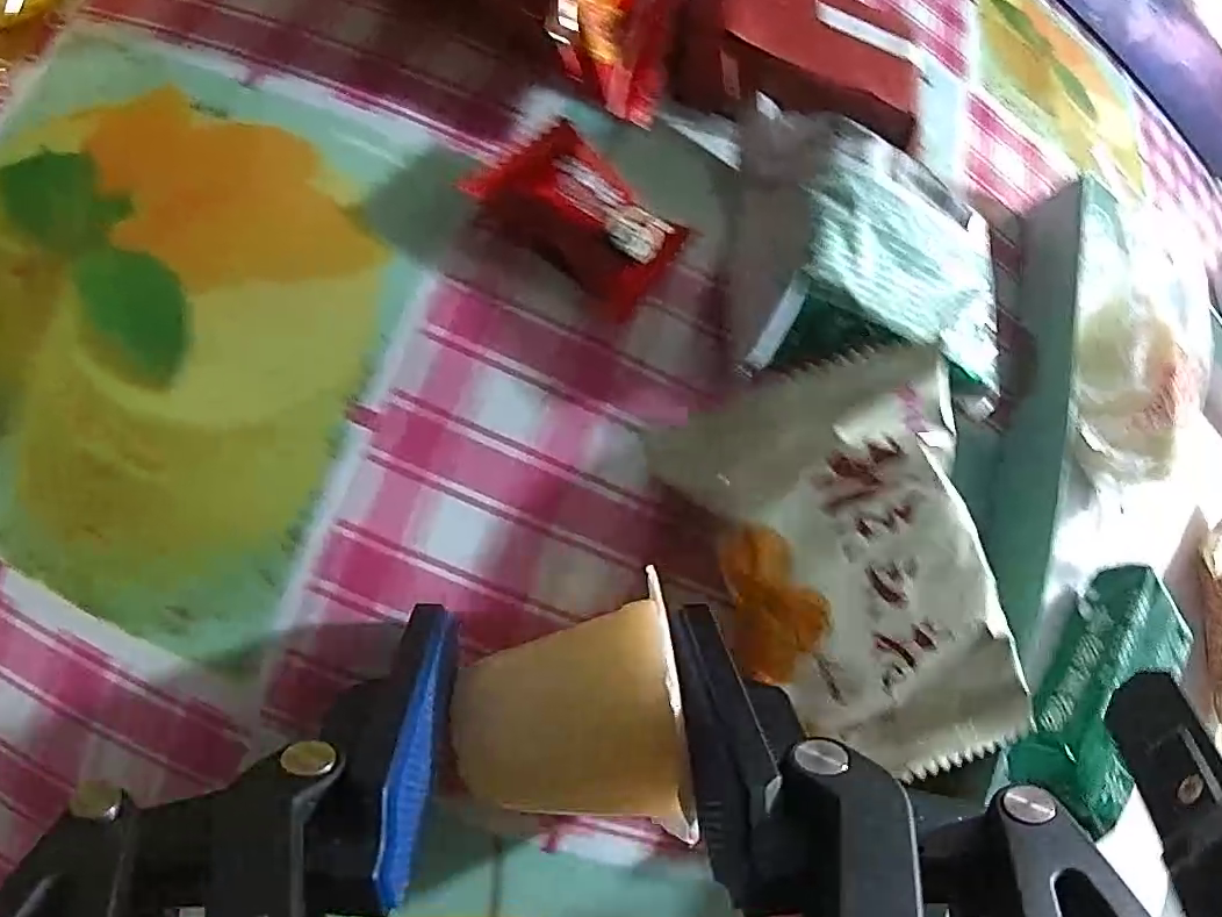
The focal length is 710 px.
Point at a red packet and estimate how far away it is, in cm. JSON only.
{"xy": [554, 192], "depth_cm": 13.2}
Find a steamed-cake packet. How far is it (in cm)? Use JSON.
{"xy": [850, 554], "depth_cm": 12.3}
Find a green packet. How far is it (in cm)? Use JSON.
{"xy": [1122, 628], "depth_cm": 14.3}
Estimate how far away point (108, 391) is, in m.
0.119
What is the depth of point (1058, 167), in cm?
20.4
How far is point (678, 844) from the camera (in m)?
0.133
